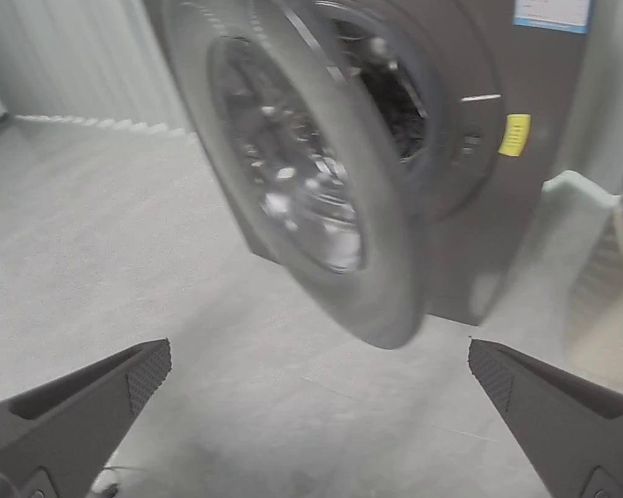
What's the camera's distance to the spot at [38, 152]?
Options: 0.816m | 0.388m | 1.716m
1.716m
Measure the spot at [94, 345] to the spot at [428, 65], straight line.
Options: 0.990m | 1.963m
0.990m
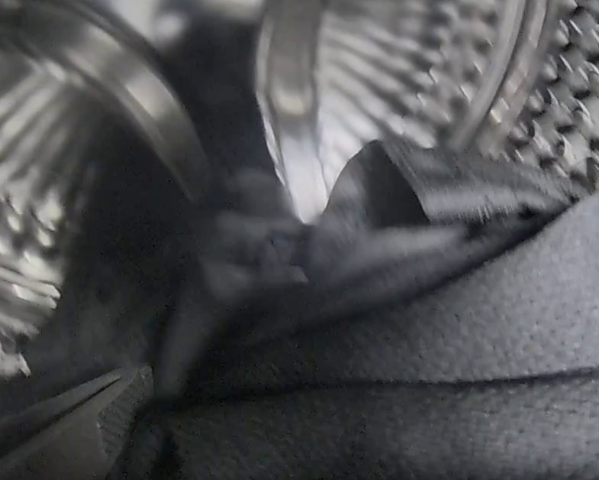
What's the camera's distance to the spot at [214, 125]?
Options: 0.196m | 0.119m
0.196m
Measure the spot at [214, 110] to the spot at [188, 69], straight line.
0.024m.
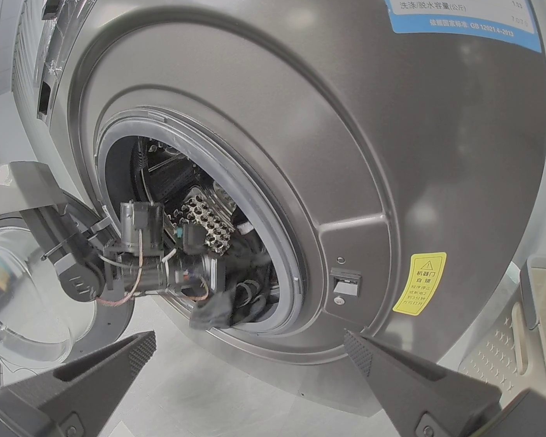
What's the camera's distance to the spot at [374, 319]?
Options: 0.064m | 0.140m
0.140m
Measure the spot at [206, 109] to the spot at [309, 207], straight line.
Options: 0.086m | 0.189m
0.086m
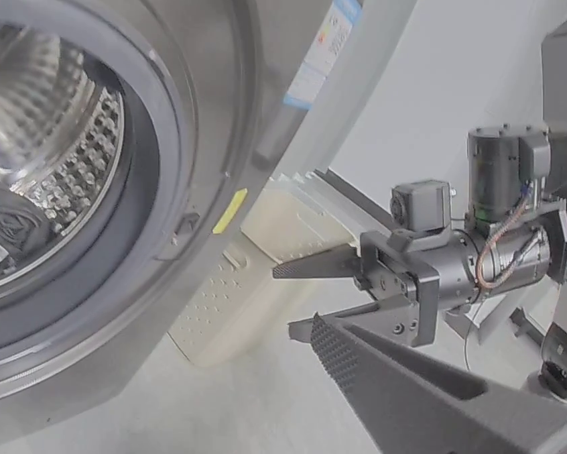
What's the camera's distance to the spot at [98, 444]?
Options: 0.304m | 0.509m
0.509m
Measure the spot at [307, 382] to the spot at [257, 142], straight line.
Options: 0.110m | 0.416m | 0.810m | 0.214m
0.810m
